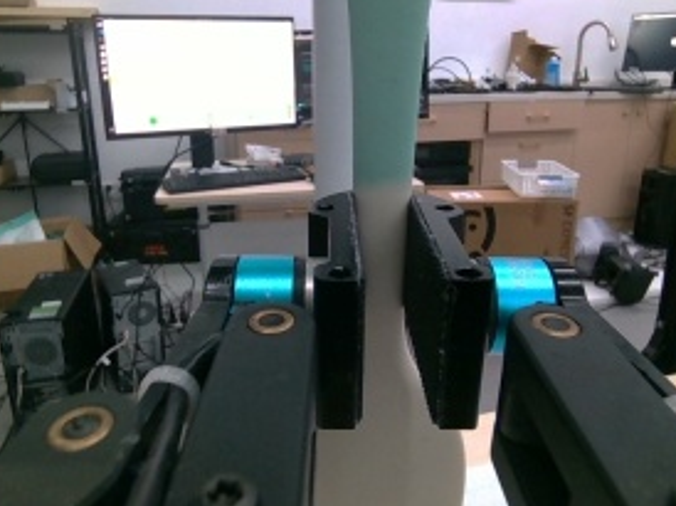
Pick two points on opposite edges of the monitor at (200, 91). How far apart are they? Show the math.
Physical size: about 60.2 cm
Opposite edges: (102, 91), (294, 91)
Size in pixels = 294 - 102 = 192 px
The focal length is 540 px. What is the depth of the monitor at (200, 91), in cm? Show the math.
Distance from the camera = focal length * physical size / size in pixels = 540 * 60.2 / 192 = 169.3 cm
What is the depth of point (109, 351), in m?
1.620
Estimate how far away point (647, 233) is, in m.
2.920
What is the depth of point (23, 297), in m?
1.569
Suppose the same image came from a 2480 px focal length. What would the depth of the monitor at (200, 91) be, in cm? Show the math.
Distance from the camera = focal length * physical size / size in pixels = 2480 * 60.2 / 192 = 777.6 cm
